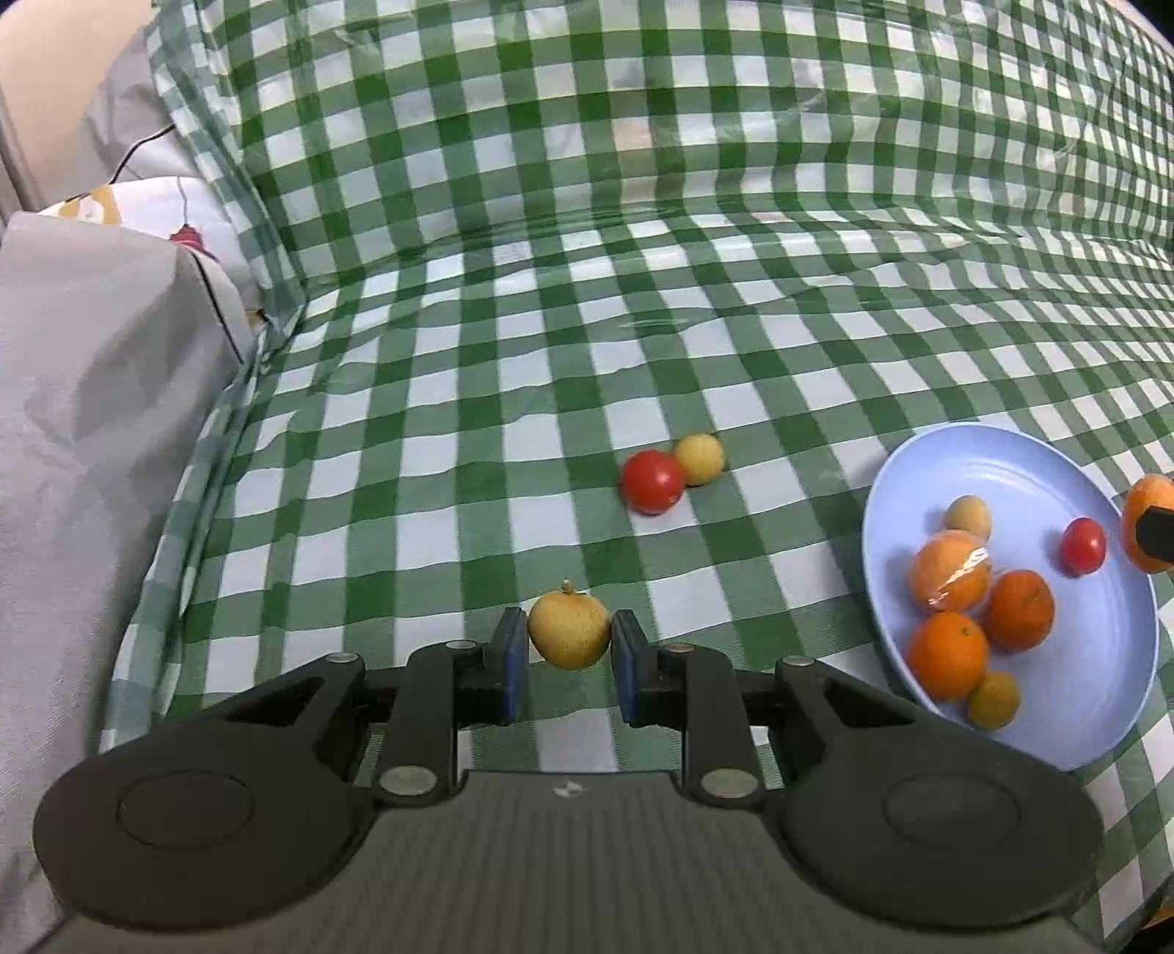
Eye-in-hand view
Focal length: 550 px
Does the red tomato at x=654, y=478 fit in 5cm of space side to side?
yes
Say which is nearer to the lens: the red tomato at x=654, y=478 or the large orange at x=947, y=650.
the large orange
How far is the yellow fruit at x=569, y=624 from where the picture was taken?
approx. 14.8cm
